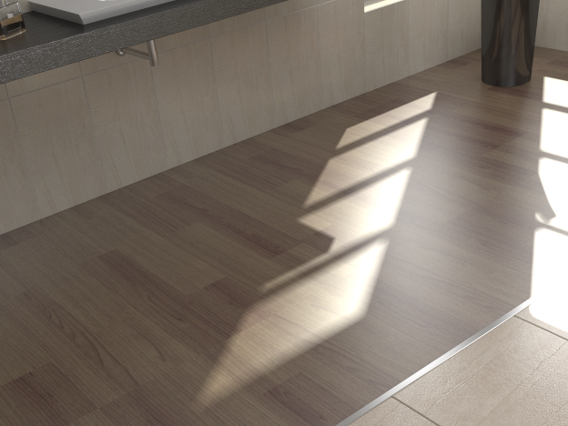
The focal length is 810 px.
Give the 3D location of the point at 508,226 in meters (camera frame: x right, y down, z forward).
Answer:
(0.76, 0.05, 2.80)

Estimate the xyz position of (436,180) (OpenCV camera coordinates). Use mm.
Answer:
(588, -123, 3163)

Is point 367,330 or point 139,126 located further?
point 139,126

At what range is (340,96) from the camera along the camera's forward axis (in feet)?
13.2

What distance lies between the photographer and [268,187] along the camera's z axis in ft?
10.6

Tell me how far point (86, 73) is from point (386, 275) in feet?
4.65

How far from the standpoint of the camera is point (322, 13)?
3.80 m

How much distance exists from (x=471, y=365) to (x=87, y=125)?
1.80 meters

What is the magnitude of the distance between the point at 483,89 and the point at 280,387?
2.39m

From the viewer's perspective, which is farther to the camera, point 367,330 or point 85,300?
point 85,300

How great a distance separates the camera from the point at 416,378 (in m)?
2.11

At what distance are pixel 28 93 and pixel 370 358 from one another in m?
1.65

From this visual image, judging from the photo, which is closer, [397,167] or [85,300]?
[85,300]

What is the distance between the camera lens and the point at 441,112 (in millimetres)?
3804

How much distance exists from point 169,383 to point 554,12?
322 cm

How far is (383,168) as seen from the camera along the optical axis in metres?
3.30

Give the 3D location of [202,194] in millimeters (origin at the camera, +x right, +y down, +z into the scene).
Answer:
(-328, -75, 3239)

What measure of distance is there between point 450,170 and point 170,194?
1118 mm

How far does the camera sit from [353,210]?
2997 mm

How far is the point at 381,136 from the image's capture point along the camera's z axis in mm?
3613

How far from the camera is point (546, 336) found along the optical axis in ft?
7.32

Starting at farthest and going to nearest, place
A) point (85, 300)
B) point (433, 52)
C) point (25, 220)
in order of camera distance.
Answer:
point (433, 52)
point (25, 220)
point (85, 300)

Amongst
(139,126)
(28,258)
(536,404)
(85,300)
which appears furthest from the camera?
(139,126)
